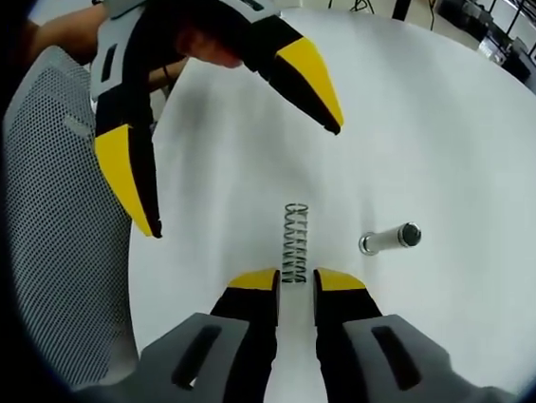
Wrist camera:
Which lateral direction should the short metal pin be displaced in so that it is horizontally centred in the frame, the camera remaining stationary? left
Is the spring under 40 mm wide? Yes or no? yes
The spring is fixed in place; which horizontal direction should the short metal pin be shifted to reach it? left
If the robot picked up the short metal pin and set it down at the spring, would the object move farther from the camera or closer to the camera? farther
